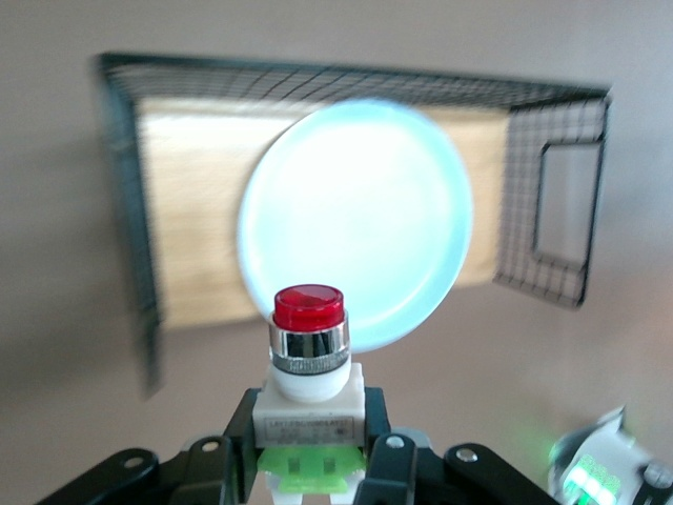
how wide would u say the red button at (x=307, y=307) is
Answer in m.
0.023 m
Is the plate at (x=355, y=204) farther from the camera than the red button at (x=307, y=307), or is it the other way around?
The plate is the farther one.
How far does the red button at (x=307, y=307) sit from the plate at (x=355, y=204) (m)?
It's about 0.206 m.
